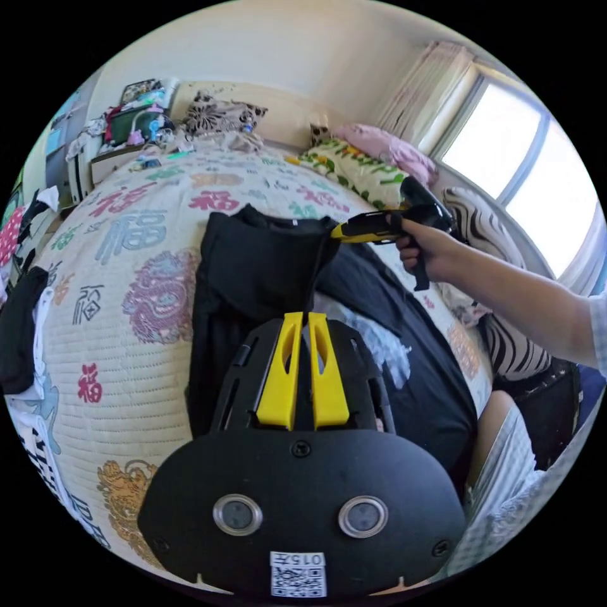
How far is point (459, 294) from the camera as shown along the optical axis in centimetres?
46.6

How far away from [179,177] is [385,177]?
989mm

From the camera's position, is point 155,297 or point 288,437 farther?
point 155,297

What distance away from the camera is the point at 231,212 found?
344 mm

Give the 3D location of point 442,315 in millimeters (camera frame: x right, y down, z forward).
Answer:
(393, 18, 426)

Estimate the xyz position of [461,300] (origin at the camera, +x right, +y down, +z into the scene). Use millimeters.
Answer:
(512, -30, 458)

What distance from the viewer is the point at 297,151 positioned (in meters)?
1.202

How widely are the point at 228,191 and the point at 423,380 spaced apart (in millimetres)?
634

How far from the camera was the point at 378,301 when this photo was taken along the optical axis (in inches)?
12.38

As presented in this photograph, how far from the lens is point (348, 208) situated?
60.3cm

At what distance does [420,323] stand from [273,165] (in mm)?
950

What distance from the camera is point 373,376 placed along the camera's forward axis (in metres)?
0.075

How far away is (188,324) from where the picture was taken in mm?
183

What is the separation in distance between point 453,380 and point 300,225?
18.41 inches

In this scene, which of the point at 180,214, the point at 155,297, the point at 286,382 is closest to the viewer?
the point at 286,382

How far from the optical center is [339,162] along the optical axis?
90.0 centimetres

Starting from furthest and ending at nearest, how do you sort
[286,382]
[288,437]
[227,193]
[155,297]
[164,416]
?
[227,193] → [155,297] → [164,416] → [286,382] → [288,437]

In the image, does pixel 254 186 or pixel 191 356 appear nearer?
pixel 191 356

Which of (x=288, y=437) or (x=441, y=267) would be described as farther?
(x=441, y=267)

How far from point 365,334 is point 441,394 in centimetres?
19.2

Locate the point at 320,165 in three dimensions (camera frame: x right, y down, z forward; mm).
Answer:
(86, -893, 891)

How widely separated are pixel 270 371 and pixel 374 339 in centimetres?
22.9

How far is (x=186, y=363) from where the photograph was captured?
6.35 inches
